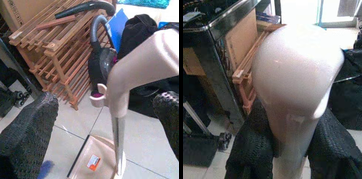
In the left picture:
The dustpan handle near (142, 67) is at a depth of 8.2 cm.
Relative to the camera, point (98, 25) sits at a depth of 76.5 cm.
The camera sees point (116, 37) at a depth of 76.0 cm.
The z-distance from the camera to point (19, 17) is 69.3 cm.
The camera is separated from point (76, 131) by 83.5 cm.
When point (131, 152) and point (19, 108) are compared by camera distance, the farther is point (19, 108).
